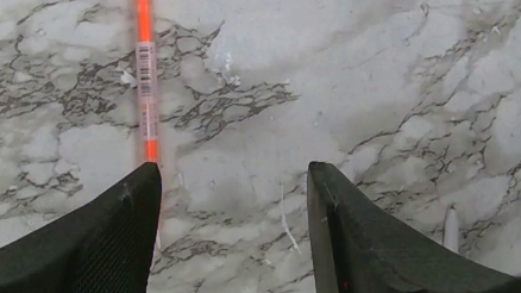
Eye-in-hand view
- From this camera angle, which side of the marble at (x=434, y=30) should you avoid searching to find the orange pen at (x=144, y=7): left or right?
a: left
b: right
- b: right
- If this image were projected onto a thin screen and watched from behind the screen, would the marble at (x=434, y=30) appear to the right or left of the orange pen at (x=144, y=7)?
a: right
b: left
- b: left
